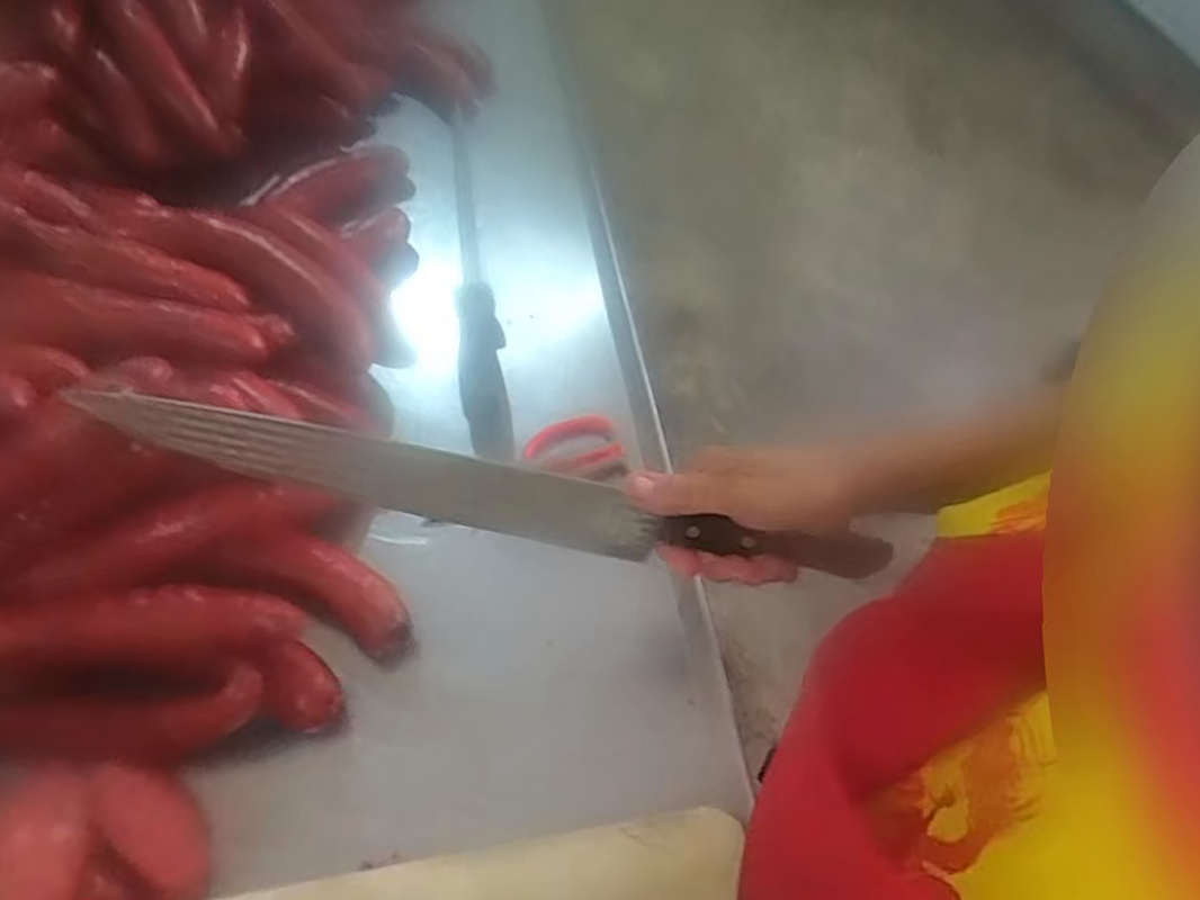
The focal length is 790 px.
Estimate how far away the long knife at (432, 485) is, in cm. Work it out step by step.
Edges: (71, 402), (879, 572)
Physical size across the line of sight ≈ 42.9 cm
Size in pixels = √((879 - 71)² + (572 - 402)²) = 826 px
Distance from the camera = focal length · physical size / size in pixels = 790 · 42.9 / 826 = 41.0 cm
